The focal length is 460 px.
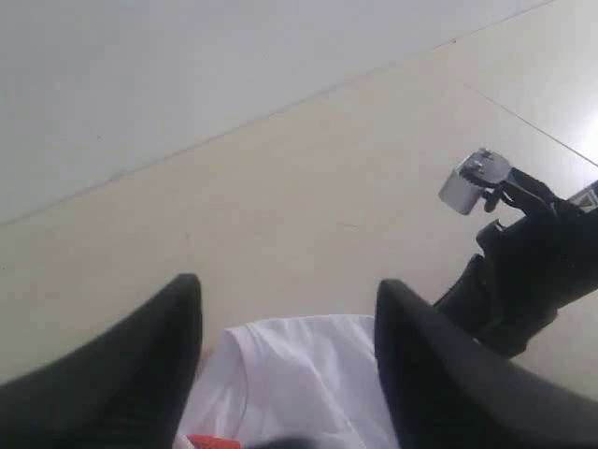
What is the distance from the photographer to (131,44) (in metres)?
0.46

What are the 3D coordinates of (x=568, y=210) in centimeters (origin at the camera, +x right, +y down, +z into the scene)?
(19.6, 0.5, 33.5)

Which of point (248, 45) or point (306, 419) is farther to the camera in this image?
point (248, 45)

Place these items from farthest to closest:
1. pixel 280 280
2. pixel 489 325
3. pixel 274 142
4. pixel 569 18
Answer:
pixel 569 18 > pixel 274 142 > pixel 280 280 > pixel 489 325

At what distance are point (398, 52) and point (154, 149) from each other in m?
0.48

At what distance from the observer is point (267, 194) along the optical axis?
57.0cm

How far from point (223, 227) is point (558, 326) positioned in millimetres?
379

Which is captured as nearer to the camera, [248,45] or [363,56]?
[248,45]

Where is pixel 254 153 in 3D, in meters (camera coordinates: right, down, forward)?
(-0.057, -0.067, 0.616)

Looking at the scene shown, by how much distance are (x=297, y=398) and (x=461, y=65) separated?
0.70 meters

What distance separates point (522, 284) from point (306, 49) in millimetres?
431

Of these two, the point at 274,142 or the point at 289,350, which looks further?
the point at 274,142

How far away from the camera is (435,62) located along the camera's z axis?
862 millimetres

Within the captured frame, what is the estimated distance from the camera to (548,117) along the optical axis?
2.579 ft

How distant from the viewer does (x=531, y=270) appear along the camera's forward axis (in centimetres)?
35.1

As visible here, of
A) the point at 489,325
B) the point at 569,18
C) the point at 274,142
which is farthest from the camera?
the point at 569,18

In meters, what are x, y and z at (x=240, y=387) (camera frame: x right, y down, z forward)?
(-0.050, 0.162, 0.407)

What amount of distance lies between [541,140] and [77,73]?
0.66 meters

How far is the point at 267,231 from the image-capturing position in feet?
1.74

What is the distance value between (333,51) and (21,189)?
0.45 m

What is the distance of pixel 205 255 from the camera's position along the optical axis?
0.50 meters

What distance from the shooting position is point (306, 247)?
1.713 ft

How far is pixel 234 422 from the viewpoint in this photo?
1.270ft
